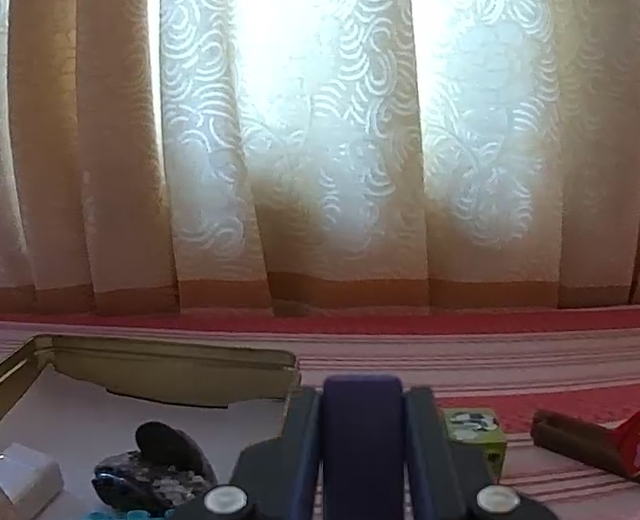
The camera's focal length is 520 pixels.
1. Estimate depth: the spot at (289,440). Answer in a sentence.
Along the camera's viewing axis, the spot at (289,440) is 97 mm out.
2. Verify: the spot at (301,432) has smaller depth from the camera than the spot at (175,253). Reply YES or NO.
YES
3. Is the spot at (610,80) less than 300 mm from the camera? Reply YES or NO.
NO
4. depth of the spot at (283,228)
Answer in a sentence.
The spot at (283,228) sits 510 mm from the camera.
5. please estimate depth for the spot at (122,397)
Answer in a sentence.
The camera's distance to the spot at (122,397) comes out to 332 mm.
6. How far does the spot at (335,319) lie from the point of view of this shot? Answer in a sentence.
Measured from the camera, the spot at (335,319) is 510 mm away.
